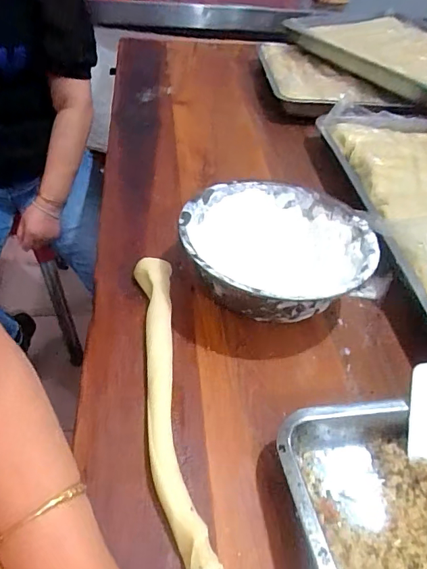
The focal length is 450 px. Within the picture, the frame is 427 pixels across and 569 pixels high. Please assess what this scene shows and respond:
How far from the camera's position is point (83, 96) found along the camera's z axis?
0.86 meters

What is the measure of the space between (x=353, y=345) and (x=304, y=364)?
7.0cm

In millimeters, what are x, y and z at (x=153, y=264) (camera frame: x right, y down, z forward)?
(-75, -24, 549)

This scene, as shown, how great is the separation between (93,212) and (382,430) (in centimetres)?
69.2

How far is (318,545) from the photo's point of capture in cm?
30.5

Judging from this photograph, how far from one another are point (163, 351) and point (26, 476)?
0.728 feet

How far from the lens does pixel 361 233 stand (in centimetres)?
55.4

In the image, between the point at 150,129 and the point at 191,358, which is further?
the point at 150,129

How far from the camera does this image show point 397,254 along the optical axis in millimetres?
555

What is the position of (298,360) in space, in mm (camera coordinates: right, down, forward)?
(92, 84, 490)

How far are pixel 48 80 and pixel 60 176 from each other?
6.76 inches

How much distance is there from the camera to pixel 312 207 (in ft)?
1.97

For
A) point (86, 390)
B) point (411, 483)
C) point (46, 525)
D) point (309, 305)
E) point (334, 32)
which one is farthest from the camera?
point (334, 32)

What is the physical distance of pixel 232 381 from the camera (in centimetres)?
46.7

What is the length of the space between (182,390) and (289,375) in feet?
0.38

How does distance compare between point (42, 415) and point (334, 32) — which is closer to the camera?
point (42, 415)

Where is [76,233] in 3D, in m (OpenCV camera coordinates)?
(-0.278, -0.100, 0.897)

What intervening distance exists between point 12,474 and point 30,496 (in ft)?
0.06

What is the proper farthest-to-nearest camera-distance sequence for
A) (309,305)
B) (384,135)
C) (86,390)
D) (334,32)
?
1. (334,32)
2. (384,135)
3. (309,305)
4. (86,390)

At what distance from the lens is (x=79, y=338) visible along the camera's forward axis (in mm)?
1268

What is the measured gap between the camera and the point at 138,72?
1.22 metres

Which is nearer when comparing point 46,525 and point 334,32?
point 46,525

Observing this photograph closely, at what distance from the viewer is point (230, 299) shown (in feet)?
1.62
